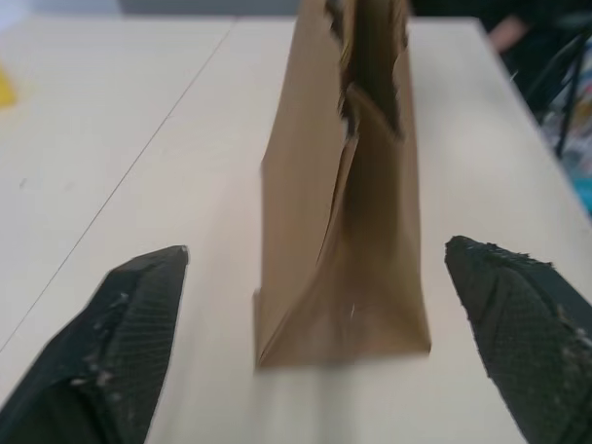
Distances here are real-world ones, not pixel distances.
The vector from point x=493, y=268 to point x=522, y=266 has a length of 0.006 m.
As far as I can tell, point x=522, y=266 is 0.076 m from the camera.
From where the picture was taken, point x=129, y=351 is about 0.065 m away.
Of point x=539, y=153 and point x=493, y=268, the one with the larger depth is point x=539, y=153.
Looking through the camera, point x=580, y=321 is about 0.062 m away.
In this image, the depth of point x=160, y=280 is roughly 0.081 m.
